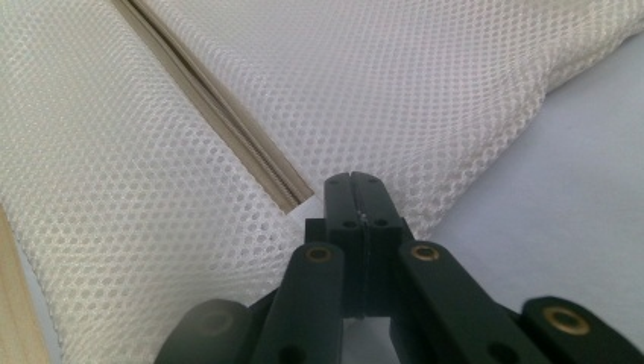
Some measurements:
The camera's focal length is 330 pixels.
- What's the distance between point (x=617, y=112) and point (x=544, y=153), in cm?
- approximately 4.4 centimetres
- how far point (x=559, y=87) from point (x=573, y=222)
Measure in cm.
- approximately 6.2 centimetres
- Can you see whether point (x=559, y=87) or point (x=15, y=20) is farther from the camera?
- point (x=15, y=20)
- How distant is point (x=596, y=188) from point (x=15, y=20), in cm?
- approximately 31.5 centimetres
